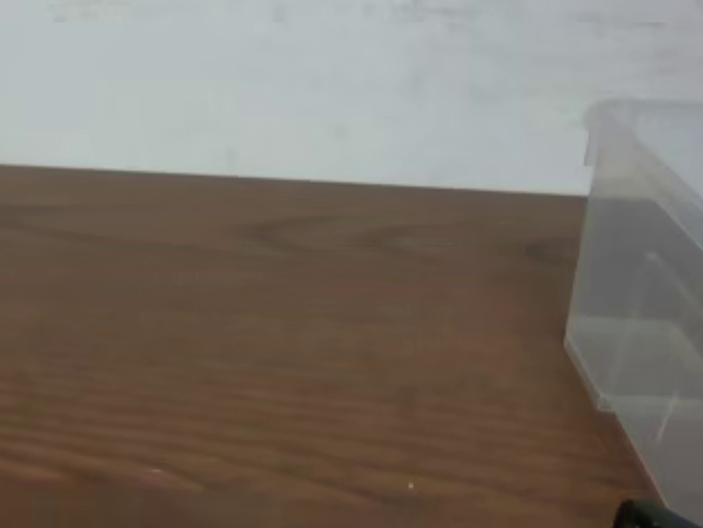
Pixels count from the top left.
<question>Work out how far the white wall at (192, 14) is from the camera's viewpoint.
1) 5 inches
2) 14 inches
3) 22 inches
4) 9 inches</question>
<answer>3</answer>
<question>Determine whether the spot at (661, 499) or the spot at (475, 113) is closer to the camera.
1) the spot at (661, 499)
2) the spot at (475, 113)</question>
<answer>1</answer>
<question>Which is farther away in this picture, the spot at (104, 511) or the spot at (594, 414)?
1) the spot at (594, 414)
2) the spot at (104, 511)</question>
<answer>1</answer>
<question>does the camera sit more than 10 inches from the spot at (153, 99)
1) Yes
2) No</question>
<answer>1</answer>
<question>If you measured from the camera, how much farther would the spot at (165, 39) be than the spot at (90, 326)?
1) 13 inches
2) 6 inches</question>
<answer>2</answer>
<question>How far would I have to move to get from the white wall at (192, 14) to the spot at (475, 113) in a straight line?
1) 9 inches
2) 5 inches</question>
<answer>1</answer>
